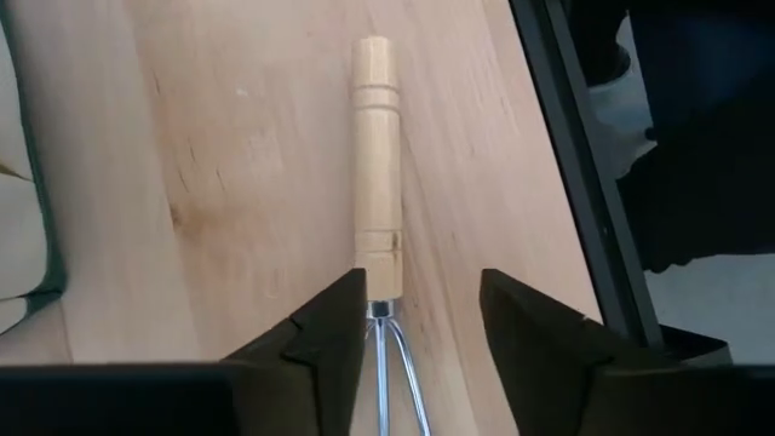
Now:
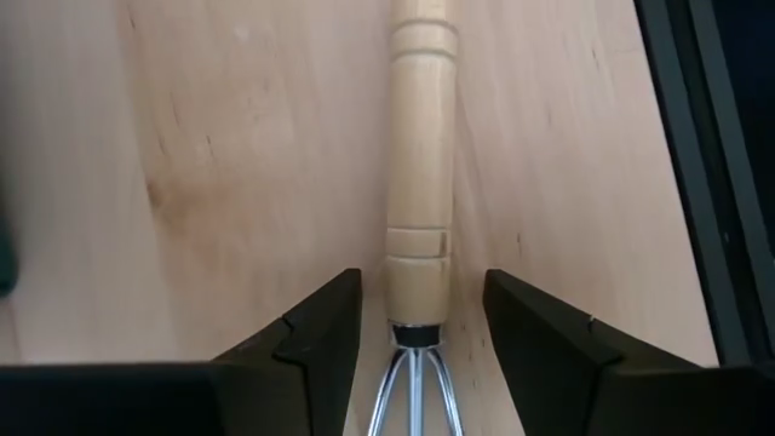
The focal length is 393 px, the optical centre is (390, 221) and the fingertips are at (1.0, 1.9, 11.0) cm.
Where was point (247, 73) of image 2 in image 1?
[247, 123]
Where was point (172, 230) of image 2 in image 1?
[191, 243]
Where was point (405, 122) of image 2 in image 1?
[364, 157]
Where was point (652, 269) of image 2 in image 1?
[551, 255]
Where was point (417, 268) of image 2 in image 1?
[379, 260]
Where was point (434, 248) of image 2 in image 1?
[389, 245]
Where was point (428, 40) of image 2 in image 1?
[377, 99]
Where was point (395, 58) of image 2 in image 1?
[355, 111]
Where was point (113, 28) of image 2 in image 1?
[142, 91]
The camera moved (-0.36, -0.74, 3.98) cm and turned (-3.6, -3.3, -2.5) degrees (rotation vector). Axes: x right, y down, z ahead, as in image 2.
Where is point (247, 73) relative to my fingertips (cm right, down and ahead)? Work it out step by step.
Same point in image 1: (247, 123)
Lens distortion: small
Corrected for the turn = (247, 123) rotated by (3.6, 3.3, 2.5) degrees = (275, 93)
Disparity in x = 275 - 247 = 28 px
Pixels from centre = 275 - 390 = -115 px
Depth = (focal length × move right - pixels from centre × move ahead) / disparity = (393 × (-0.36) - (-115) × 3.98) / 28 = (-141.48 - (-457.7)) / 28 = 316.22 / 28 = 11.3 cm
Right of the camera = (x - centre x) × depth / focal length = (247 - 390) × 11.3 / 393 = -4.1 cm
Down from the camera = (y - centre y) × depth / focal length = (73 - 221) × 11.3 / 393 = -4.3 cm
From the fingertips = (right, down, depth) - fingertips = (-4.1, -4.3, 11.3) - (1.0, 1.9, 11.0) = (-5.1, -6.2, 0.3) cm
Between the fingers? no
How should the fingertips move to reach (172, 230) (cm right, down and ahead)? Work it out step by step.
Same point in image 1: (191, 243)
Lens distortion: small
Corrected for the turn = (191, 243) rotated by (3.6, 3.3, 2.5) degrees = (219, 210)
Disparity in x = 219 - 172 = 47 px
Pixels from centre = 219 - 390 = -171 px
Depth = (focal length × move right - pixels from centre × move ahead) / disparity = (393 × (-0.36) - (-171) × 3.98) / 47 = (-141.48 - (-680.58)) / 47 = 539.1 / 47 = 11.5 cm
Right of the camera = (x - centre x) × depth / focal length = (172 - 390) × 11.5 / 393 = -6.4 cm
Down from the camera = (y - centre y) × depth / focal length = (230 - 221) × 11.5 / 393 = 0.3 cm
From the fingertips = (right, down, depth) - fingertips = (-6.4, 0.3, 11.5) - (1.0, 1.9, 11.0) = (-7.4, -1.6, 0.5) cm
Between the fingers? no
